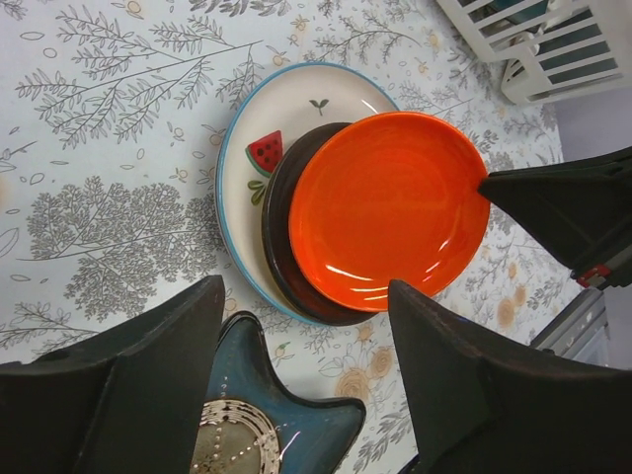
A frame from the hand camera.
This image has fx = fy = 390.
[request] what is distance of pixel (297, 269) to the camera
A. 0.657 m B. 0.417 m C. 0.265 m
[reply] C.
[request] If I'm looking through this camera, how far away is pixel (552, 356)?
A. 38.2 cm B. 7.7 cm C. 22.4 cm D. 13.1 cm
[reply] B.
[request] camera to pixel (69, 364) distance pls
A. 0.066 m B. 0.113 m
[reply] A.
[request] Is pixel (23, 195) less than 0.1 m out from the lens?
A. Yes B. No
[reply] B.
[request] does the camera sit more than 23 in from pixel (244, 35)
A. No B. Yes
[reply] A.
